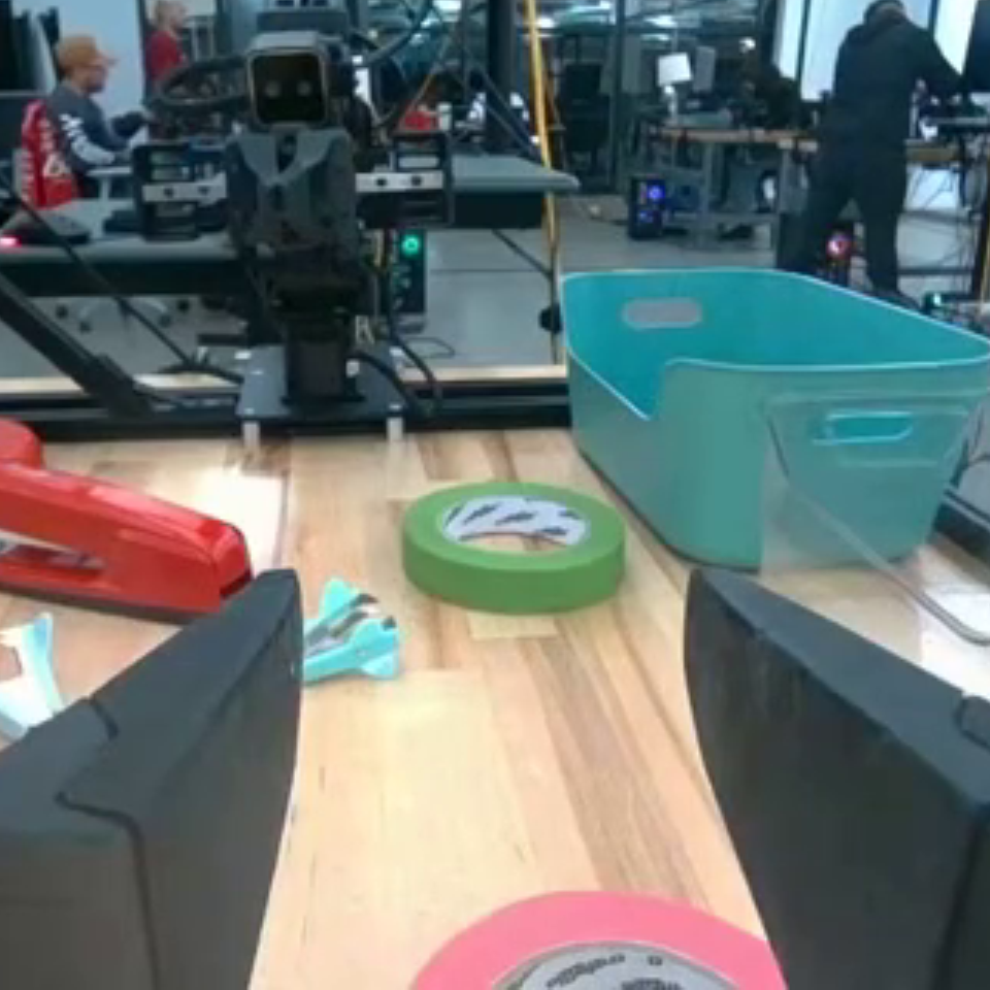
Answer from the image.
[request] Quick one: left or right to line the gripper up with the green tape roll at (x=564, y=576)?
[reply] right
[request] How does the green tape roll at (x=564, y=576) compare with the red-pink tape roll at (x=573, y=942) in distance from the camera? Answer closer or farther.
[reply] farther
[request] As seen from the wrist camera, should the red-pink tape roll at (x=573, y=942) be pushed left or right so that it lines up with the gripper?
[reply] left
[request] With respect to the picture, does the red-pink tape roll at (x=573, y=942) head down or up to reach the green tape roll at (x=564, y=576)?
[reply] up
